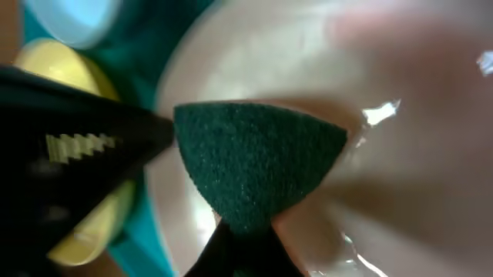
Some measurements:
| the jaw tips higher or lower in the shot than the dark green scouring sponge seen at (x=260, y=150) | lower |
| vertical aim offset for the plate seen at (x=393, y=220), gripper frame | up by 0.2 cm |
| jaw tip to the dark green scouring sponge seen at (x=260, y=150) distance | 3.8 cm |
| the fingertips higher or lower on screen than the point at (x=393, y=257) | higher |
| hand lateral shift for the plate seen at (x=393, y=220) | right by 5.8 cm |
